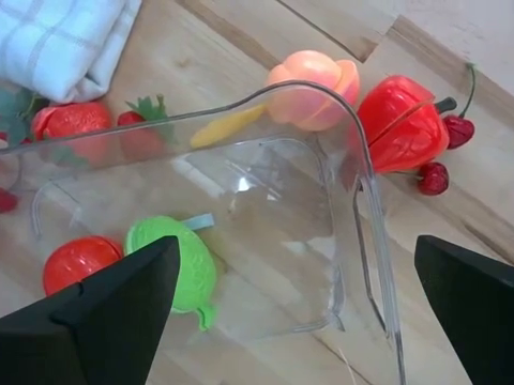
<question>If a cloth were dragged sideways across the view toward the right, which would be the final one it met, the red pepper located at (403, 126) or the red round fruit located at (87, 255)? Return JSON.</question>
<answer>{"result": "the red pepper"}</answer>
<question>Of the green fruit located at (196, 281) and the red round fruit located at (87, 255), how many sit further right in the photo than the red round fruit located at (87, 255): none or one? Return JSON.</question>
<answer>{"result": "one"}</answer>
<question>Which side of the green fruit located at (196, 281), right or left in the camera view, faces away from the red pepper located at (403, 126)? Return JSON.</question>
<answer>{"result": "left"}</answer>
